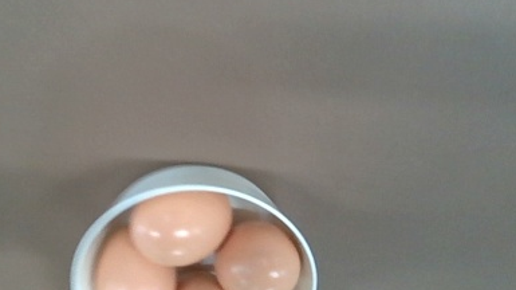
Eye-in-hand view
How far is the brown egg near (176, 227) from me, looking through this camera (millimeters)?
234 millimeters
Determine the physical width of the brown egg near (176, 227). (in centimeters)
4.6 centimeters
